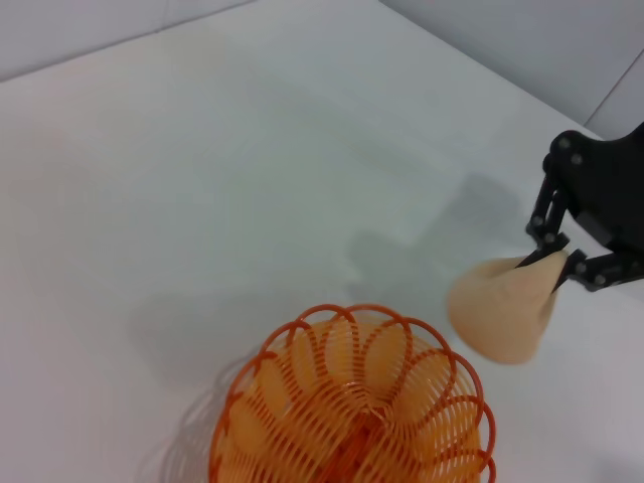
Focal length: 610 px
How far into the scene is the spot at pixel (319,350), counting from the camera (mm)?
About 349 millimetres.
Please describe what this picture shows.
A dark gripper holds a soft-looking beige object beside an orange woven basket that has a reddish-orange item inside it, on a plain pale surface.
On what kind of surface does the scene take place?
The scene takes place on a smooth, plain, whitish surface.
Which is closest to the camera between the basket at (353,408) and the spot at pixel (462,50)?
The basket at (353,408).
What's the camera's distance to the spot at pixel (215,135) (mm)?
About 500 millimetres.
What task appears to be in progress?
Moving a beige item near a basket
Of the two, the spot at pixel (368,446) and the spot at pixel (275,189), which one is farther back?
The spot at pixel (275,189).
